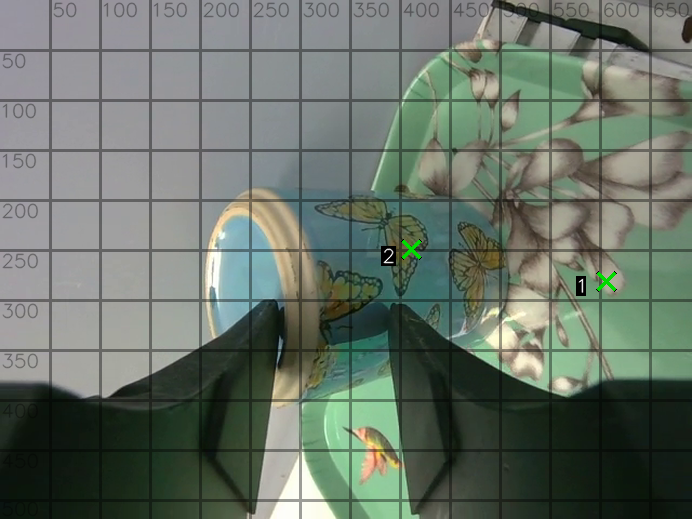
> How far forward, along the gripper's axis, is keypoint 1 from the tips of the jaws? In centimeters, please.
1.8
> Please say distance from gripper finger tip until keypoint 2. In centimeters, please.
3.8
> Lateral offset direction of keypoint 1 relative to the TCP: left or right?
right
